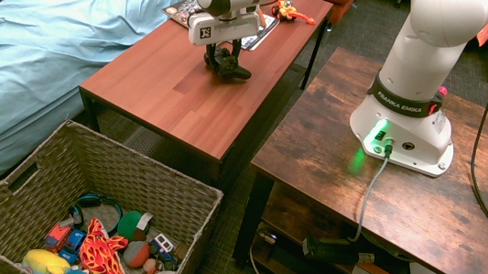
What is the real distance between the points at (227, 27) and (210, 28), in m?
0.05
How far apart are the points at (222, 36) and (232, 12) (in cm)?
18.5
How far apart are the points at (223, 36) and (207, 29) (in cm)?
5.3
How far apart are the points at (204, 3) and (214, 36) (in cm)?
18.2
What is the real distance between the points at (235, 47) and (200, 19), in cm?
14.9
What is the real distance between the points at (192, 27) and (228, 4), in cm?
19.2
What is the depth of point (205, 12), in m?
0.92
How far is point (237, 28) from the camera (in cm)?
97.6
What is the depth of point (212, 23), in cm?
93.5
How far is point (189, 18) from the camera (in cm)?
91.7
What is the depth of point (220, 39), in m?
0.97
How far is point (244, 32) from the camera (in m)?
0.99
